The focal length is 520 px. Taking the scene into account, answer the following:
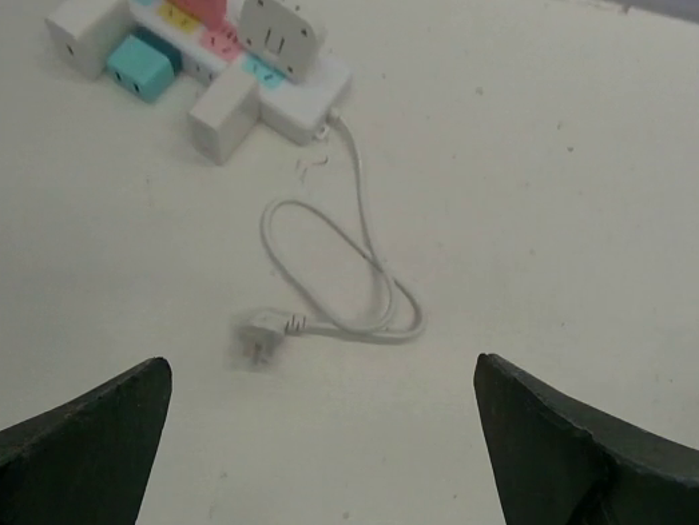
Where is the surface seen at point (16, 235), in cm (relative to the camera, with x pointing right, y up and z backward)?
(-24.6, 2.0, -38.3)

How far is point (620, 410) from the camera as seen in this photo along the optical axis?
445 mm

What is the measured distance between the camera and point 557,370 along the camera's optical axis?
44.4 cm

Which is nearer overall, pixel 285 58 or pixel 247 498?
pixel 247 498

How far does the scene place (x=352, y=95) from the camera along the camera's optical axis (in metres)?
0.484

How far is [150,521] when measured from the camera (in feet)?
1.131

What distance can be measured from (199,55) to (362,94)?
5.79 inches

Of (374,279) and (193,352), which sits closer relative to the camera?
(193,352)

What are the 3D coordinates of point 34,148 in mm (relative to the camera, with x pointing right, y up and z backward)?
(-246, 88, -406)

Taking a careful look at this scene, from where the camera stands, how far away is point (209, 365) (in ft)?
1.260

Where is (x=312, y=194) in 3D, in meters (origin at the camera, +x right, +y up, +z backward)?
(-0.032, 0.058, -0.445)

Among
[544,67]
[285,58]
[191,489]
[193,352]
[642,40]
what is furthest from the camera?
[642,40]

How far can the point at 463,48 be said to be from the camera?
20.85 inches

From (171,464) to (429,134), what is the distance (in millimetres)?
353

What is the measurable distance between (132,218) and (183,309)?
8.3cm

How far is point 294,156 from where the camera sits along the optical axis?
452 millimetres

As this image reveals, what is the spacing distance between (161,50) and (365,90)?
181mm

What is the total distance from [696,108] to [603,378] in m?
0.343

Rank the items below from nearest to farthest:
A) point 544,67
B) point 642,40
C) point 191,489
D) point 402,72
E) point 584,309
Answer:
point 191,489, point 584,309, point 402,72, point 544,67, point 642,40

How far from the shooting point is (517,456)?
0.112 metres

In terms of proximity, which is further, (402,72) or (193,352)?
(402,72)

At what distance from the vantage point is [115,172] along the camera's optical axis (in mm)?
414

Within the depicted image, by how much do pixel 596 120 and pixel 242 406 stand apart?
449 millimetres
